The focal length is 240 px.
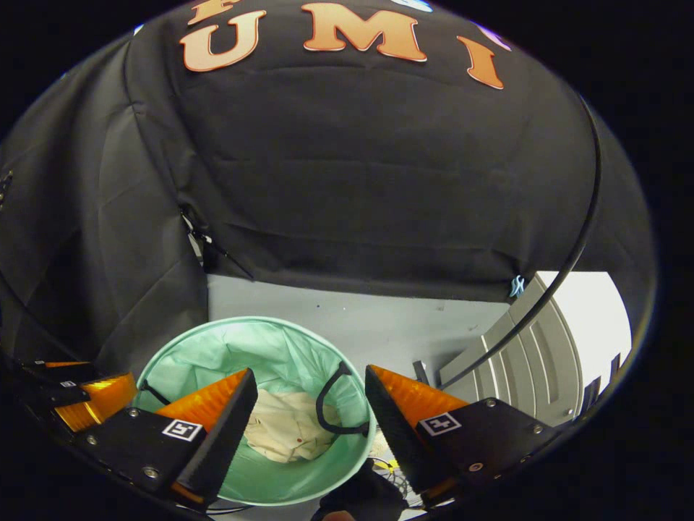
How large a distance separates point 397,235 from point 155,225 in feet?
3.064

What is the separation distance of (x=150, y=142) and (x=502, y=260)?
63.48 inches

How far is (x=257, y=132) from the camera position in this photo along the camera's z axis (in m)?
0.607

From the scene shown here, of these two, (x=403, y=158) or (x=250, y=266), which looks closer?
(x=403, y=158)

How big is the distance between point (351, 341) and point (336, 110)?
37.79 inches

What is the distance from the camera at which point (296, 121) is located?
0.588 meters

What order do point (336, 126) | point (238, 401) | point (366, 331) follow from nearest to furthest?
point (238, 401) < point (336, 126) < point (366, 331)

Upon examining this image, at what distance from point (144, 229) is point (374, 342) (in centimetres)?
104.7

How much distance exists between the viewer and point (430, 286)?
1044mm

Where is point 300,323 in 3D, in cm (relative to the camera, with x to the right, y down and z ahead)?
(-19.2, 30.6, 93.7)

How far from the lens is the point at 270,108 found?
550 mm

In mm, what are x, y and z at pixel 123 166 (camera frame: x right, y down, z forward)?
(-764, -406, 458)

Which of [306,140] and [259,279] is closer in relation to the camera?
[306,140]

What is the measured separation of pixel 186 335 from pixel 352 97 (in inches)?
32.48

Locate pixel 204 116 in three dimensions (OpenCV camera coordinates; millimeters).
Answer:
(-456, -582, 539)

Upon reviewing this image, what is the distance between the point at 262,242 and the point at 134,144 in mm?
737

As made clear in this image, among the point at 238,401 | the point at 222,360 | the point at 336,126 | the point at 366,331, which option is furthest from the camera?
the point at 366,331

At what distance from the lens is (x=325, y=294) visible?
105.8 cm

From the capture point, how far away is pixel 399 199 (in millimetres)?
778

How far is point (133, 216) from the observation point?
0.542 meters

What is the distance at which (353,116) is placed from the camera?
582 mm

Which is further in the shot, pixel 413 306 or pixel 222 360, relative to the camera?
pixel 413 306

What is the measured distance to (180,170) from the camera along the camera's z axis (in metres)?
0.686
